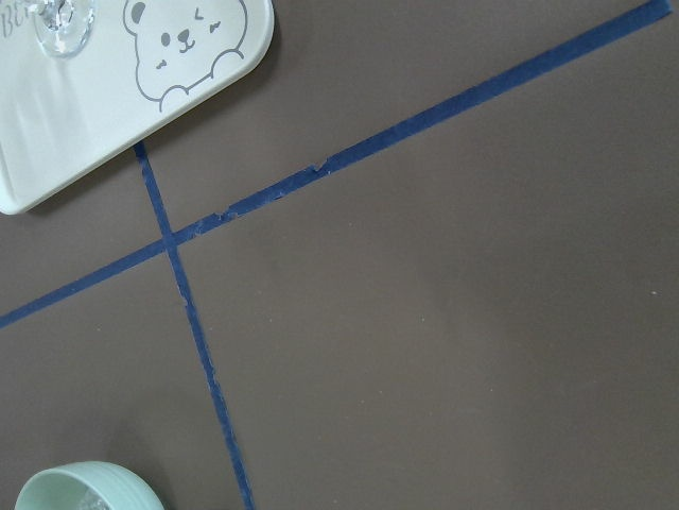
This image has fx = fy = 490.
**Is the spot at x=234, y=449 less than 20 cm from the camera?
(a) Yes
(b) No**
(b) No

